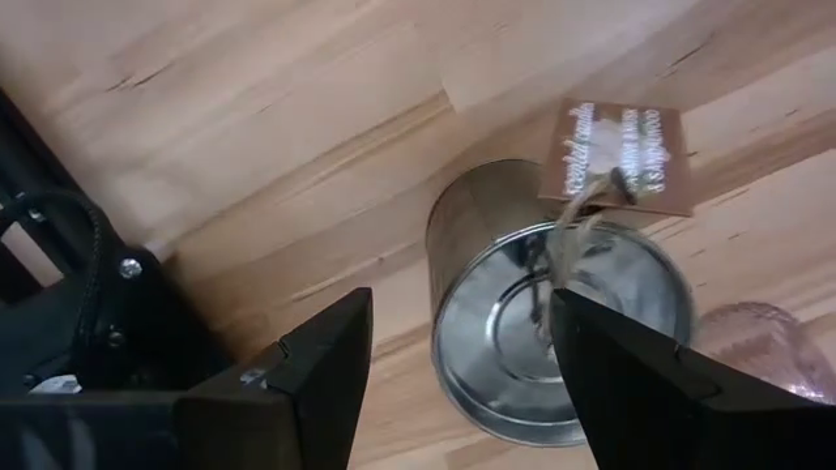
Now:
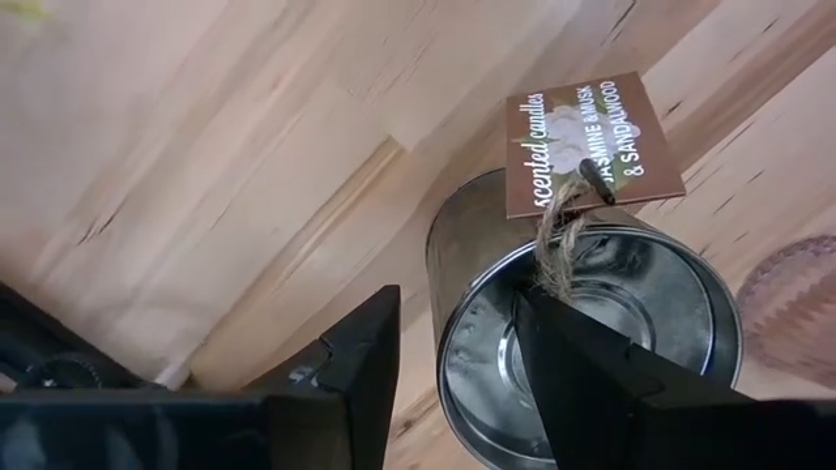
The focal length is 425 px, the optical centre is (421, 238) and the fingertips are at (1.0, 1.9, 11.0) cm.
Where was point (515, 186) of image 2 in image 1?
[551, 172]
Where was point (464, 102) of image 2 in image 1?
[520, 86]
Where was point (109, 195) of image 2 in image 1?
[157, 52]
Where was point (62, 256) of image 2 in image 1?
[85, 97]
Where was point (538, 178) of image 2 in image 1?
[574, 171]
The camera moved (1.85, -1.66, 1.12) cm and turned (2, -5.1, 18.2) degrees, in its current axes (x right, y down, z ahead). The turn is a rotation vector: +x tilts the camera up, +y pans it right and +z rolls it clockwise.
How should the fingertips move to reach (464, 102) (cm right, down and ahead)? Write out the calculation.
In image 1: (520, 86)
Lens distortion: small
Without the rotation = (520, 86) rotated by (-2, 5.1, -18.2) degrees = (508, 70)
Parallax in x = 508 - 464 = 44 px
Pixels from centre = 508 - 421 = 87 px
Depth = (focal length * move right - pixels from centre * move ahead) / parallax = (425 * 1.85 - 87 * 1.12) / 44 = (786.25 - 97.44) / 44 = 688.81 / 44 = 15.7 cm
Right of the camera = (x - centre x) * depth / focal length = (464 - 421) * 15.7 / 425 = 1.6 cm
Down from the camera = (y - centre y) * depth / focal length = (102 - 238) * 15.7 / 425 = -5.0 cm
From the fingertips = (right, down, depth) - fingertips = (1.6, -5.0, 15.7) - (1.0, 1.9, 11.0) = (0.6, -6.9, 4.7) cm
If I closed now, would that point be between the fingertips? no
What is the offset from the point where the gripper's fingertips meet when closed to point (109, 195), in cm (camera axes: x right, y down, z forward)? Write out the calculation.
In image 1: (157, 52)
Lens distortion: small
Without the rotation = (157, 52) rotated by (-2, 5.1, -18.2) degrees = (170, 158)
Parallax in x = 170 - 109 = 61 px
Pixels from centre = 170 - 421 = -251 px
Depth = (focal length * move right - pixels from centre * move ahead) / parallax = (425 * 1.85 - (-251) * 1.12) / 61 = (786.25 - (-281.12)) / 61 = 1067.37 / 61 = 17.5 cm
Right of the camera: about -13.1 cm
Down from the camera: about -1.8 cm
From the fingertips = (right, down, depth) - fingertips = (-13.1, -1.8, 17.5) - (1.0, 1.9, 11.0) = (-14.1, -3.7, 6.5) cm
If I closed now, would that point be between the fingertips? no
